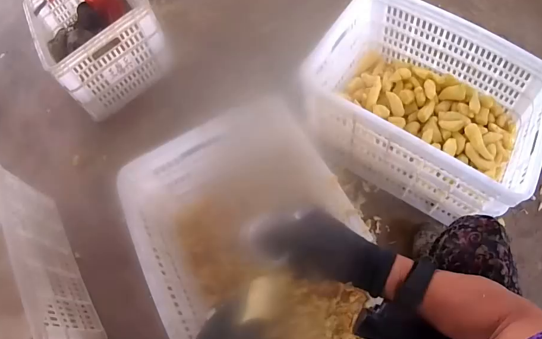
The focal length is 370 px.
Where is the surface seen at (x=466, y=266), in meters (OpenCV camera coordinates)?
(0.225, 0.119, 0.369)

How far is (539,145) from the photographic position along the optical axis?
1.869ft

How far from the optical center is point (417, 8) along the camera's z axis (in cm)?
75.0

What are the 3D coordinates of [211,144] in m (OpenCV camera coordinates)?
(-0.120, -0.050, 0.734)

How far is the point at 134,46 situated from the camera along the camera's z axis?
93.7 cm

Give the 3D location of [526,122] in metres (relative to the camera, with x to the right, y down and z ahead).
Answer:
(0.621, -0.086, 0.723)

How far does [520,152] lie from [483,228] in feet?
1.404

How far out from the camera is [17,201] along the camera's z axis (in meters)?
0.735

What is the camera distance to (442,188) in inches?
27.84

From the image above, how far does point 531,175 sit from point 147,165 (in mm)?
742

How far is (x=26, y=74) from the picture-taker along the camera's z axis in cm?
118.6

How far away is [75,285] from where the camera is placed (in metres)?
0.824

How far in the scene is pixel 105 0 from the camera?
1.096 m

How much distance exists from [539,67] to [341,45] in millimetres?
478

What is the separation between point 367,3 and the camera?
0.799m
